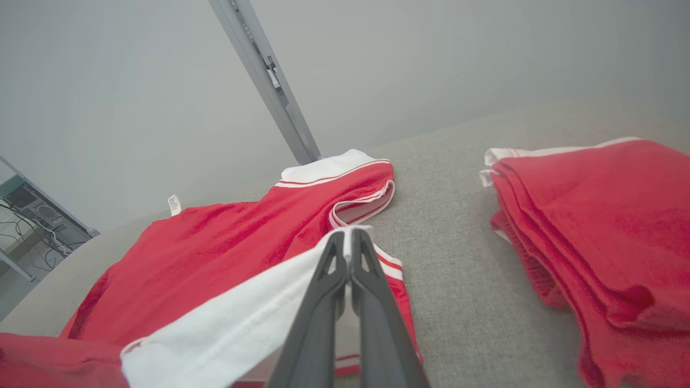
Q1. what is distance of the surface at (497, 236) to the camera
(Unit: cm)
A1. I'd estimate 20.5 cm.

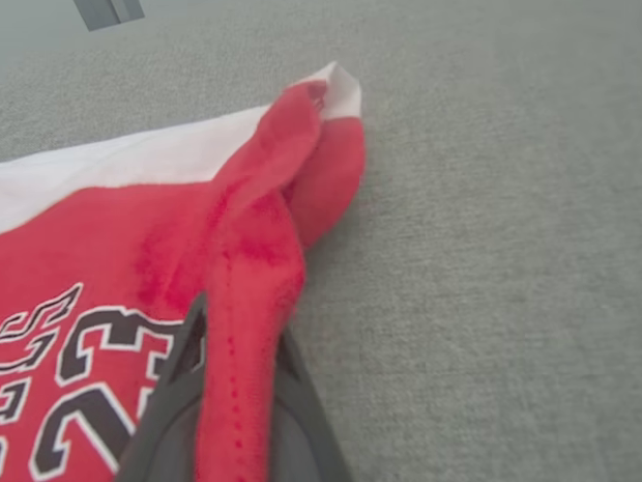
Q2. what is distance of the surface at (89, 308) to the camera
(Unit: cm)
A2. I'd estimate 10.5 cm.

